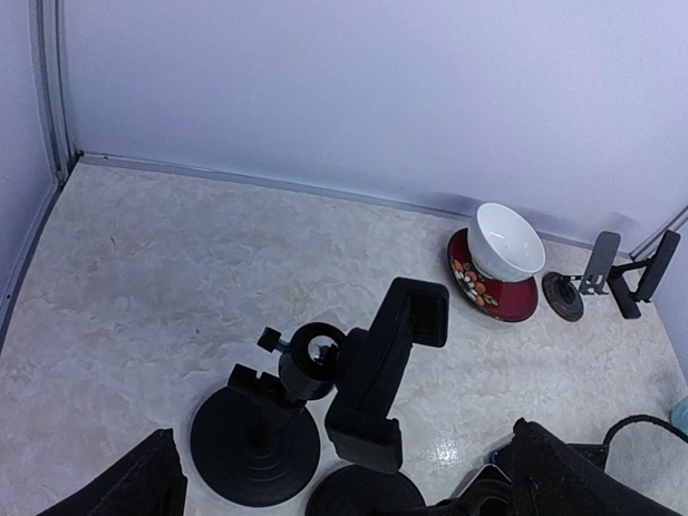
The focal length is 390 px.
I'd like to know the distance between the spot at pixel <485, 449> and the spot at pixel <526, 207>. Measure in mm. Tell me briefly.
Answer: Approximately 431 mm.
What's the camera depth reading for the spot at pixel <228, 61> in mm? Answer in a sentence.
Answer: That's 394 mm.
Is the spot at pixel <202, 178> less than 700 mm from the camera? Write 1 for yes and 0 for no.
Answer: 1
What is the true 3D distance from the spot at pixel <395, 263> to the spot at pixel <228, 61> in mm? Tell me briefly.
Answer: Roughly 317 mm.
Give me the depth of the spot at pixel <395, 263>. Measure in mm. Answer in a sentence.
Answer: That's 496 mm.
